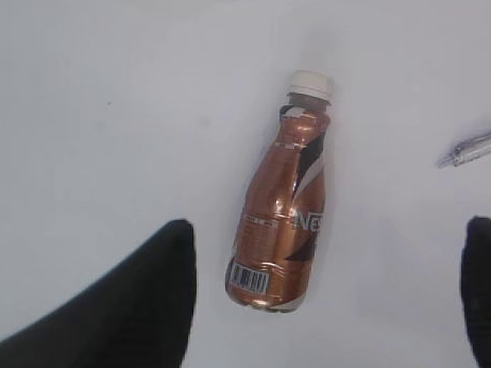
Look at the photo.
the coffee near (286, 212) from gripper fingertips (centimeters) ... 23
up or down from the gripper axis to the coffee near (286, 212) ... down
